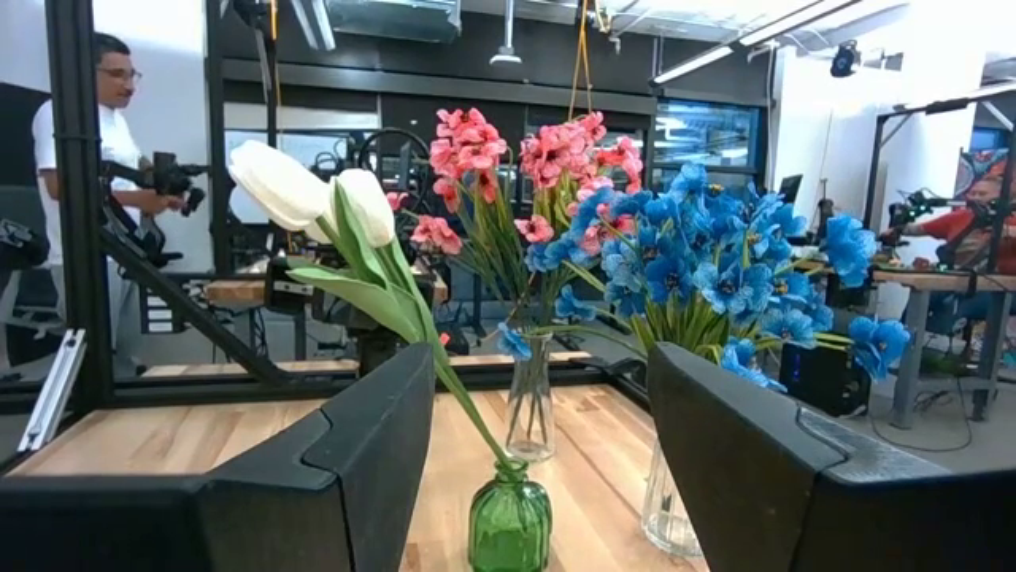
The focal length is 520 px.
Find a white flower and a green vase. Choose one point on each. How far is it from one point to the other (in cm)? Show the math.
White flower: at (372, 213), depth ≈ 27.1 cm
Green vase: at (510, 510), depth ≈ 38.3 cm
Offset in the image plane ≈ 21.8 cm
Depth offset = 38.3 - 27.1 = 11.2 cm
Total distance = sqrt(offset in the image plane^2 + depth offset^2) = sqrt(21.8^2 + 11.2^2) = 24.5 cm
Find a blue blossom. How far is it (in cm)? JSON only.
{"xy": [513, 347], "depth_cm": 49.8}
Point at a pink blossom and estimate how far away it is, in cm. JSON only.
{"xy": [537, 231], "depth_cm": 43.7}
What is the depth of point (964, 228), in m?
2.996
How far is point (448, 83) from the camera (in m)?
4.322
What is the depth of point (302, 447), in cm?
6.4
